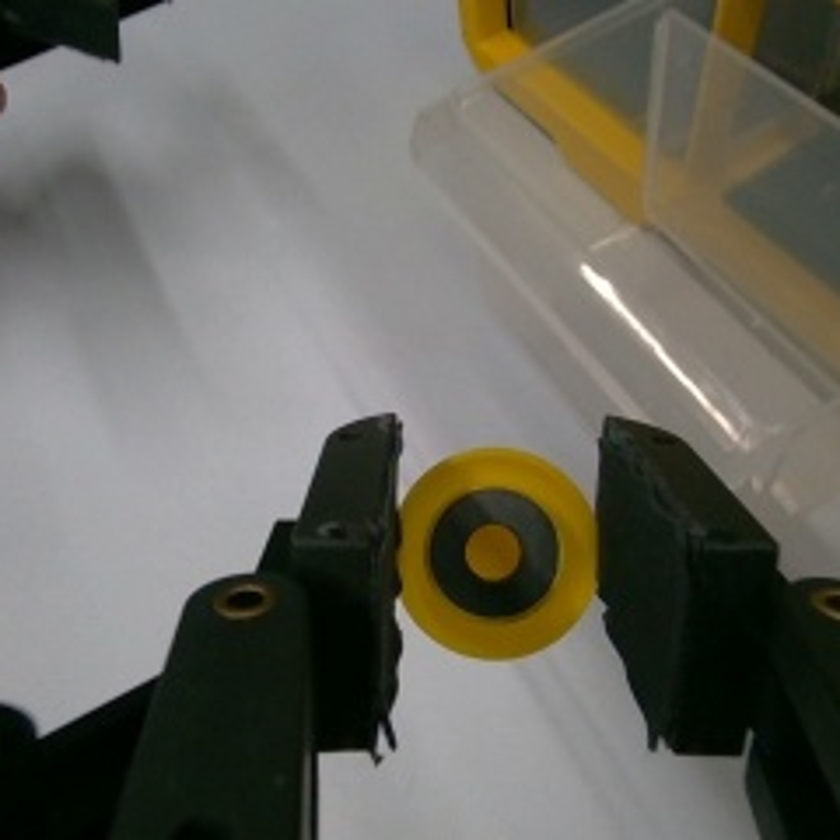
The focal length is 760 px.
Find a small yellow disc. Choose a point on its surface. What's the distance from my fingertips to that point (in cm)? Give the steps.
Where the fingertips would meet: at (482, 464), depth ≈ 11.2 cm
Small yellow disc: at (498, 551), depth ≈ 8.8 cm
Ahead = object depth - fingertip depth = 8.8 - 11.2 = -2.4 cm
Right of the fingertips ≈ 0.0 cm
Down from the fingertips ≈ 0.9 cm
Distance = √(ahead² + right² + down²) = √((-2.4)² + 0.0² + 0.9²) = 2.6 cm
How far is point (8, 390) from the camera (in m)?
0.299
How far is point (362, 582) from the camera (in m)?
0.072
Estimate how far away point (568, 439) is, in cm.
25.1
